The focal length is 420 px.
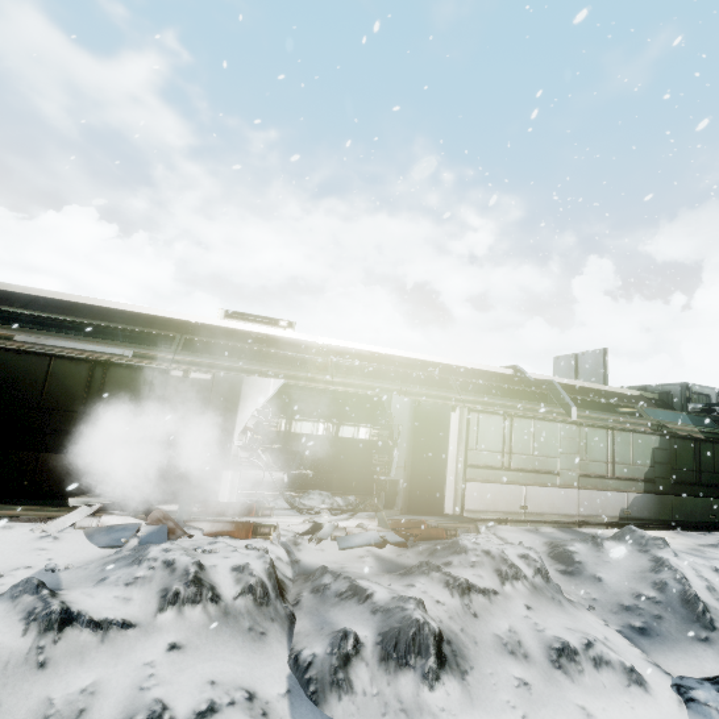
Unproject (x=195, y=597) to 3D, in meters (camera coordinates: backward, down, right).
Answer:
(-4.97, 2.72, -1.86)

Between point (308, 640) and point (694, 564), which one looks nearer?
point (308, 640)

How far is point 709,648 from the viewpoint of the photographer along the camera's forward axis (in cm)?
628

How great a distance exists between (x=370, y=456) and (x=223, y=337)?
31.2ft

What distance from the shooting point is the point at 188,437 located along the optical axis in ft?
29.7

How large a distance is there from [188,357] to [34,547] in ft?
14.1

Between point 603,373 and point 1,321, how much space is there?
76.6 ft

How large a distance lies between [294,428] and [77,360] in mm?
10166

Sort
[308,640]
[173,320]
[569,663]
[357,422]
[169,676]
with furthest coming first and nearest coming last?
1. [357,422]
2. [173,320]
3. [569,663]
4. [308,640]
5. [169,676]

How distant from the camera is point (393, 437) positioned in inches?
396

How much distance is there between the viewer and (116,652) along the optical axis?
14.0 ft

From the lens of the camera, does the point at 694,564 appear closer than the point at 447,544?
No

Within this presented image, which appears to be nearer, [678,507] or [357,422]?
[678,507]

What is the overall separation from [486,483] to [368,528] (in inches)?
150

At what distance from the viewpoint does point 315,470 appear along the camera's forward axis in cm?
1710

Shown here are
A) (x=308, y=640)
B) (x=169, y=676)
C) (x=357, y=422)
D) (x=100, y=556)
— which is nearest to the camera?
(x=169, y=676)

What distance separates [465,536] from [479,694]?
4.17 m

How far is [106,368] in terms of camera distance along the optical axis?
8.60 metres

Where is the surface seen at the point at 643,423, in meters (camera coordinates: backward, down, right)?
(-13.21, 2.09, 9.18)

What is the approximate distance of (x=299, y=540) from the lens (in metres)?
7.85

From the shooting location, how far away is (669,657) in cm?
615

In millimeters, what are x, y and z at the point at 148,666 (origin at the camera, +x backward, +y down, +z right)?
(-4163, 2922, -1994)

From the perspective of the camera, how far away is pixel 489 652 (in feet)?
17.6
